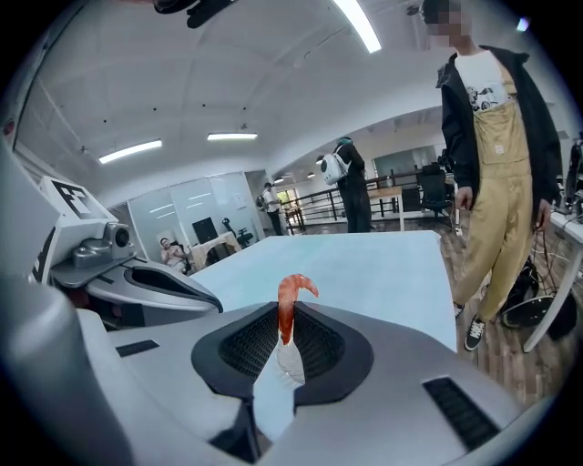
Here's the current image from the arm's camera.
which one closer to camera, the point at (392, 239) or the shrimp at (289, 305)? The shrimp at (289, 305).
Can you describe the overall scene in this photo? A wide-angle camera looks past grey and black robotic gripper parts at a large pale table in a bright indoor room. The room has a white ceiling with strip lights, and several people are standing or sitting around it. Another robotic arm is visible on the left.
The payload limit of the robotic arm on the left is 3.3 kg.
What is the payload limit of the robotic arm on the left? The payload limit of the robotic arm on the left is 3.3 kg.
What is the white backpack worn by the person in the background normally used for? It is used for carrying belongings on a person's back.
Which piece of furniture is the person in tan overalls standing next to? The large pale table
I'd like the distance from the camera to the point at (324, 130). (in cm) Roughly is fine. 270 cm.
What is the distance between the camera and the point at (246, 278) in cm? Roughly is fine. 59 cm.
